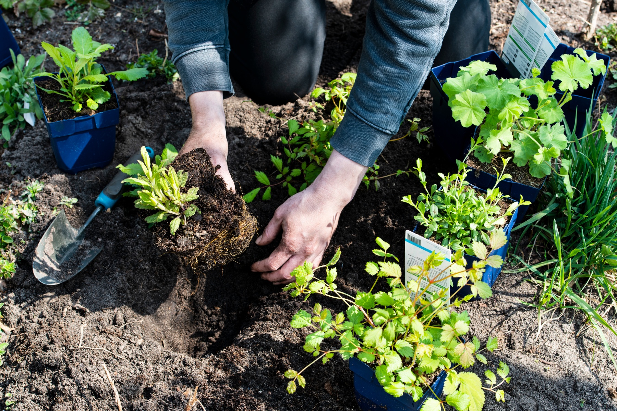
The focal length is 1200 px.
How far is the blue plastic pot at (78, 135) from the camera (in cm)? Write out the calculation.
Opposite edges: (49, 138), (118, 122)
True size ≈ 11.3 cm
Apparent size = √((118 - 49)² + (138 - 122)²) = 71 px
Depth = focal length × true size / apparent size = 1200 × 11.3 / 71 = 191.0 cm
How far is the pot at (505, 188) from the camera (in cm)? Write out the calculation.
Opposite edges: (465, 178), (534, 200)
True size ≈ 10.7 cm
Apparent size = √((534 - 465)² + (200 - 178)²) = 72 px
Depth = focal length × true size / apparent size = 1200 × 10.7 / 72 = 178.3 cm
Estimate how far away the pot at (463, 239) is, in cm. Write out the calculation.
Opposite edges: (434, 184), (491, 285)
True size ≈ 16.3 cm
Apparent size = √((491 - 434)² + (285 - 184)²) = 116 px
Depth = focal length × true size / apparent size = 1200 × 16.3 / 116 = 168.6 cm
